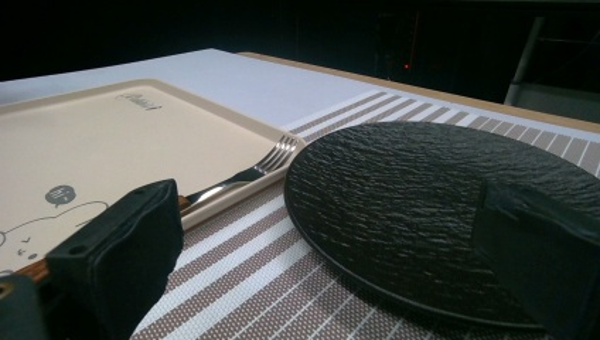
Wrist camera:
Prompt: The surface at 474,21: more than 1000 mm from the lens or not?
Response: yes

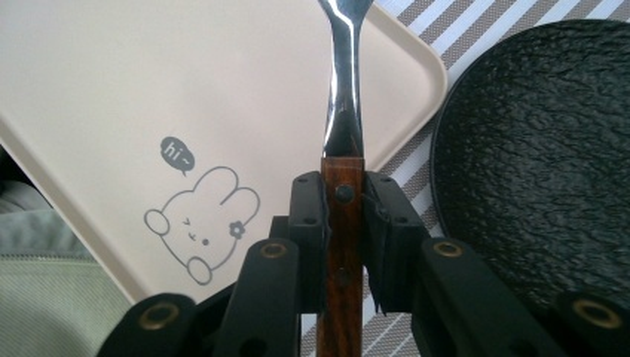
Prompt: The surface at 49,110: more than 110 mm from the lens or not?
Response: yes

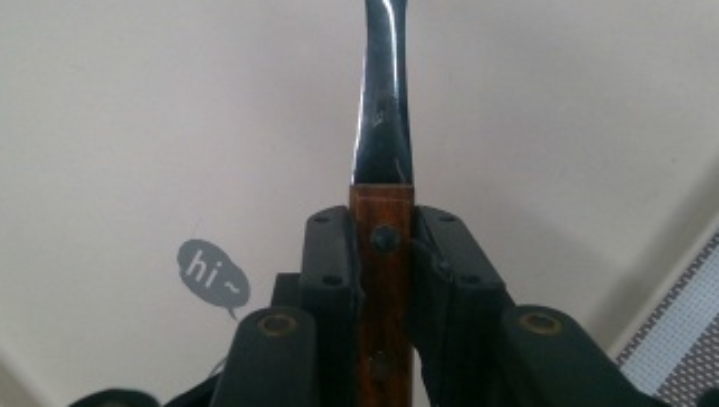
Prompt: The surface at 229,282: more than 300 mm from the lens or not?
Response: no

